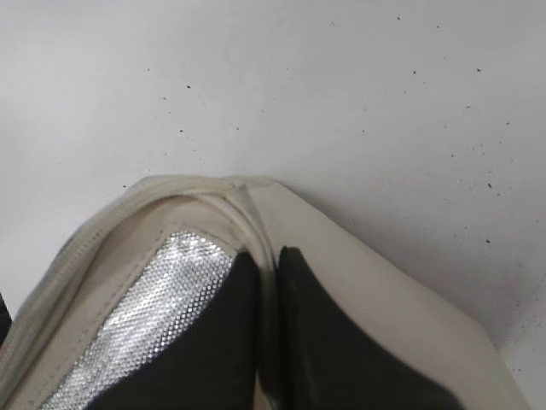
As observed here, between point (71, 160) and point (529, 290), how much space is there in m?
0.24

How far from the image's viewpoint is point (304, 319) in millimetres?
80

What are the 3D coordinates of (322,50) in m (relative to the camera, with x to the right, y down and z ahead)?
(0.022, -0.064, 0.195)

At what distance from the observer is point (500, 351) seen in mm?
178

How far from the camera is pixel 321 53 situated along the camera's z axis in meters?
0.20

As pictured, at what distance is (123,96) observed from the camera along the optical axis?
22.8 cm

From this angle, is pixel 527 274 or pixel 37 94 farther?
pixel 37 94

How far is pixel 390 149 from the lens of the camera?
0.619ft

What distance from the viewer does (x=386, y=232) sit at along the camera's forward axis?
0.19 meters

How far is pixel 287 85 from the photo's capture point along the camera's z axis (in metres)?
0.20

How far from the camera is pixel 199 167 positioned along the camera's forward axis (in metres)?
0.21

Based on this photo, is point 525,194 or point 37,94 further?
point 37,94

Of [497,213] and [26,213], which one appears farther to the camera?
[26,213]

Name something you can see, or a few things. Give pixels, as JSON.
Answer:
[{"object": "silver-grey window", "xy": [153, 299]}]

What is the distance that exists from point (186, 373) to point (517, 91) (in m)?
0.17

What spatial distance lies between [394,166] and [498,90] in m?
0.05

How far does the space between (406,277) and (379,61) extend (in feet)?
0.32

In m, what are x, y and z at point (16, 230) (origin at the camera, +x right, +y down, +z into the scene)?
(-0.156, 0.025, 0.255)
